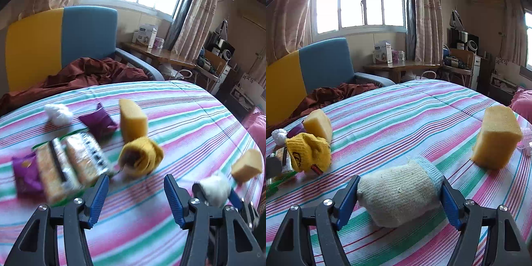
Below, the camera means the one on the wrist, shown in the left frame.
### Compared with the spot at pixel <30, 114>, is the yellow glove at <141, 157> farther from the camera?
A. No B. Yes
A

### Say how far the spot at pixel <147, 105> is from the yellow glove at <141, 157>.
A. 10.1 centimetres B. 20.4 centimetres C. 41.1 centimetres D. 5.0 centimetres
B

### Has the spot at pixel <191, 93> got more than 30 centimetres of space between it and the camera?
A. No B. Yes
B

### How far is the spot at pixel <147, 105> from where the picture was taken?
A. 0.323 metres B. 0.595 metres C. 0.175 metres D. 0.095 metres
A

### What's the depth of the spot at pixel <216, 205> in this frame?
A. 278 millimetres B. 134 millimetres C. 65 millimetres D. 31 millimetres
B

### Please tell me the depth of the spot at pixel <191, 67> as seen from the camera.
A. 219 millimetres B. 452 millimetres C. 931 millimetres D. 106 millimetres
C

